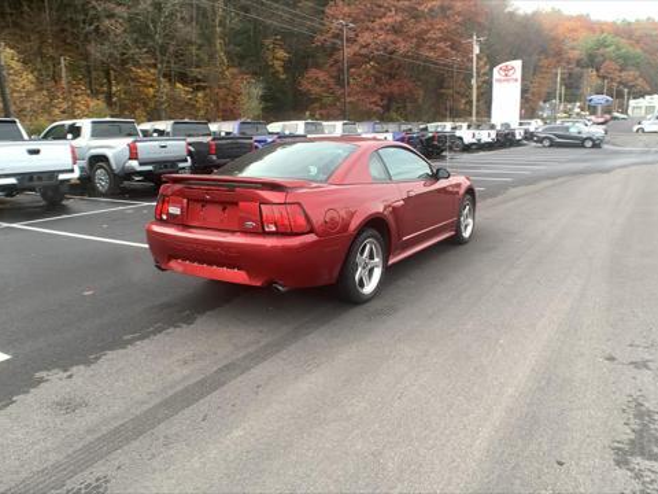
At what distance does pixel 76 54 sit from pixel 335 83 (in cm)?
2287

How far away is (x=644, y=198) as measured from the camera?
1191 centimetres

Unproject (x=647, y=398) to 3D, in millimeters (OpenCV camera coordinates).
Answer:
(1883, 895, 3292)

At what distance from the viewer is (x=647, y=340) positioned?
4127 millimetres

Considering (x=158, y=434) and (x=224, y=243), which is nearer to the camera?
(x=158, y=434)

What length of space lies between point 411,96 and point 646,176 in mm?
38038

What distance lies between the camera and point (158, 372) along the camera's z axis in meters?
3.67

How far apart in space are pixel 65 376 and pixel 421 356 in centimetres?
238

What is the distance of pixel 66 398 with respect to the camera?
10.9ft

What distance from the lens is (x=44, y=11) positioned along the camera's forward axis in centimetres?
2898

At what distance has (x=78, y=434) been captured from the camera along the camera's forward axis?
2952 millimetres

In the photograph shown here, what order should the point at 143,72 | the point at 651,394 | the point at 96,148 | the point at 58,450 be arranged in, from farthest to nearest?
the point at 143,72 > the point at 96,148 > the point at 651,394 > the point at 58,450

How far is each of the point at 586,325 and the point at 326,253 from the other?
7.01ft

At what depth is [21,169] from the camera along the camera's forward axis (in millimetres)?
10041

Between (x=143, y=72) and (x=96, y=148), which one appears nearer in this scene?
(x=96, y=148)

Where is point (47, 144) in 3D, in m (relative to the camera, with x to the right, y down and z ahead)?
(-5.27, -1.91, 10.39)

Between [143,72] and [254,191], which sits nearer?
[254,191]

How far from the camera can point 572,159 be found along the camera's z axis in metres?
24.6

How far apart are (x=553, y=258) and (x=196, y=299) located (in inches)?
164

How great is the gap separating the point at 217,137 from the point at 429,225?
9.46m

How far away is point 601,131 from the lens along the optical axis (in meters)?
36.0

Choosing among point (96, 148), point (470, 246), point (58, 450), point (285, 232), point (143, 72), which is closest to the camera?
point (58, 450)

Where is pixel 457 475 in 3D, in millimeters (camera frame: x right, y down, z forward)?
(593, 1057, 2578)
